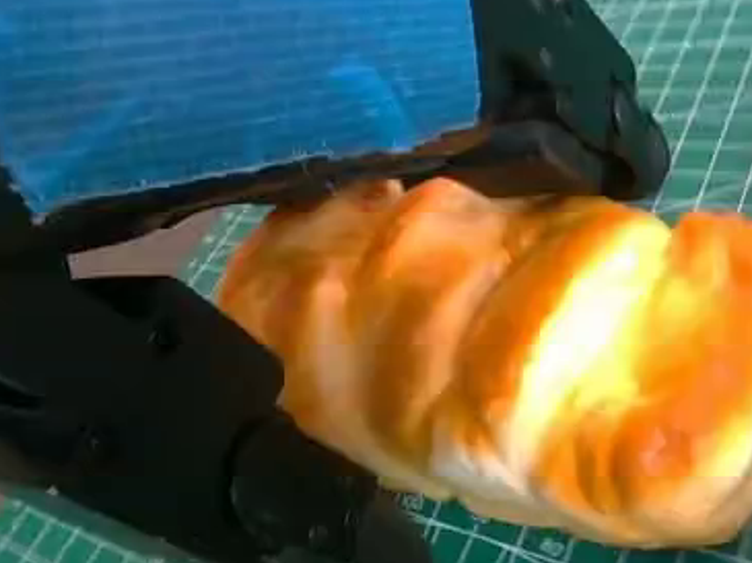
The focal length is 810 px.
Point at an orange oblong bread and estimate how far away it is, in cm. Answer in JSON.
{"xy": [567, 361], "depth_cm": 12.3}
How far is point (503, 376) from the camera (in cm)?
12.3
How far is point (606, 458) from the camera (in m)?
0.12
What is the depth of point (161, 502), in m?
0.08
